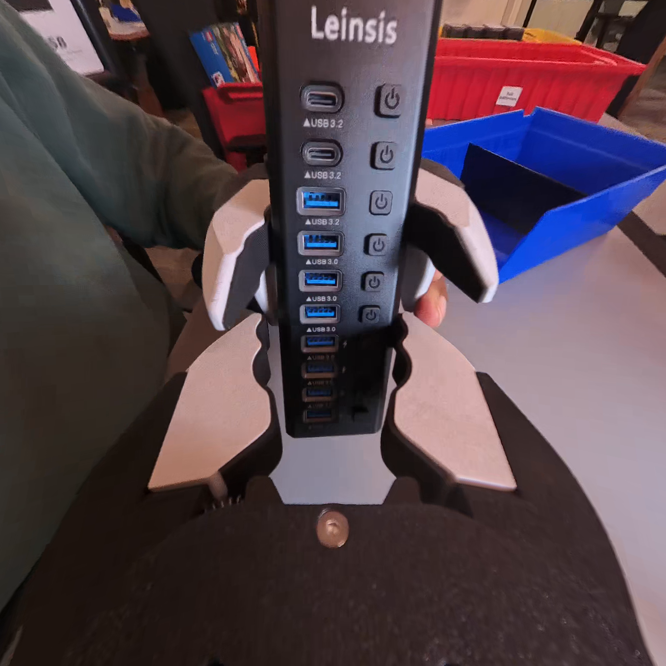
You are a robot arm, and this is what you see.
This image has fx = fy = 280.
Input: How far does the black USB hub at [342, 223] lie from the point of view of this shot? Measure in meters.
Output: 0.100 meters.
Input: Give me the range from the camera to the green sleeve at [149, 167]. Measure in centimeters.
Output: 28.2 centimeters.
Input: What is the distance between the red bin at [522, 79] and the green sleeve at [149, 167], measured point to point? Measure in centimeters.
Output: 71.3 centimeters.
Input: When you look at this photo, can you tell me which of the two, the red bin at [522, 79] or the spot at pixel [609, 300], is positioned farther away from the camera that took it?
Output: The red bin at [522, 79].
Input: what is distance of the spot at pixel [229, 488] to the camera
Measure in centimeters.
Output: 6.4 centimeters.
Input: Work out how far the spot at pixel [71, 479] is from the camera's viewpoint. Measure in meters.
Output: 0.166 meters.
